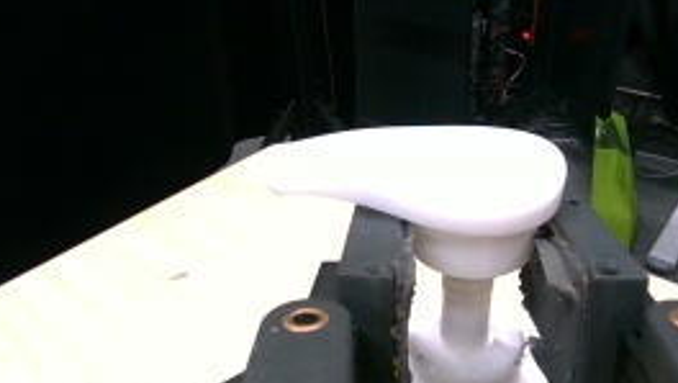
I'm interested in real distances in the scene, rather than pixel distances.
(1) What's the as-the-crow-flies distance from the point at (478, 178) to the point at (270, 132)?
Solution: About 150.2 centimetres.
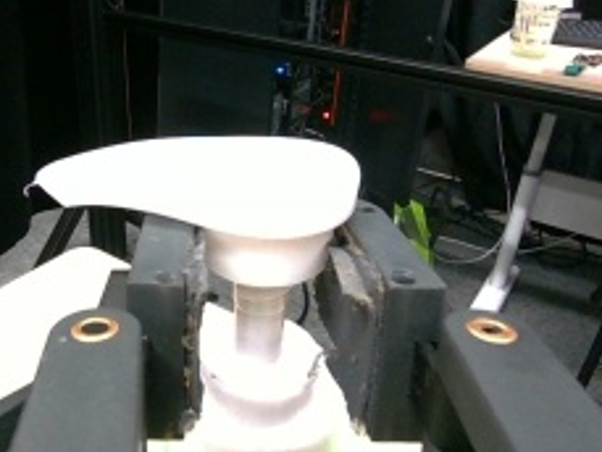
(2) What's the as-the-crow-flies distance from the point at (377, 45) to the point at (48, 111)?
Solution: About 100.3 centimetres.
